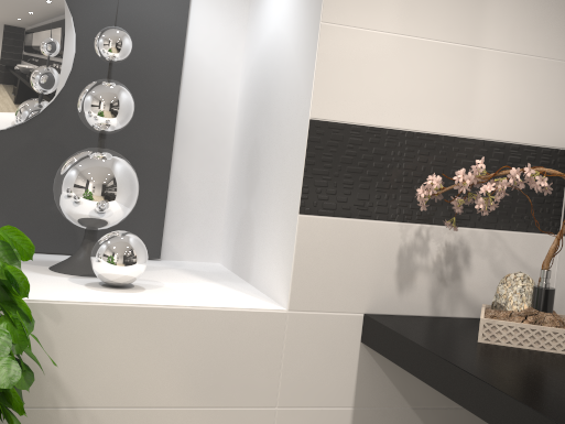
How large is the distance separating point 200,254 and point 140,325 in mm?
916

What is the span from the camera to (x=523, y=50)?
9.82ft

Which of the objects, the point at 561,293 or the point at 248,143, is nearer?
the point at 561,293

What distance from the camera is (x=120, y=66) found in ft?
11.3

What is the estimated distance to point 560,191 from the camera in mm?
3088

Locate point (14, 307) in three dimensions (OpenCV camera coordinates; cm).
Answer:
(-64, 23, 244)

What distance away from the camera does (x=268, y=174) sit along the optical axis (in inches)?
125

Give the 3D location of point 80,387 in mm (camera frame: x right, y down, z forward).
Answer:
(-532, 462, 2715)

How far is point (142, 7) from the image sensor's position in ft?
11.3

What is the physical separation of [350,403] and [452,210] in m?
0.65

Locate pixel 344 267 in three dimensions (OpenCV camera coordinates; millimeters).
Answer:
(183, 162, 2898)

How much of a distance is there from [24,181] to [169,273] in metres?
0.59

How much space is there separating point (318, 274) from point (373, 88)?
22.4 inches

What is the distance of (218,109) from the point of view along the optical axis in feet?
11.8

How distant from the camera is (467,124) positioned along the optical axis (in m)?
2.96

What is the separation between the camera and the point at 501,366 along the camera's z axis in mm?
2401

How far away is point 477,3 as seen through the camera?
293 centimetres

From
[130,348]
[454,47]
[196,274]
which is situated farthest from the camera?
[196,274]

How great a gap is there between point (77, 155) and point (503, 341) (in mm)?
1422

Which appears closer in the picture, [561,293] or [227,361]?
[227,361]

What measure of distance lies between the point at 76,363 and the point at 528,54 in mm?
1619

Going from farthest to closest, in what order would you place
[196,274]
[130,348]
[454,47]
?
[196,274] → [454,47] → [130,348]
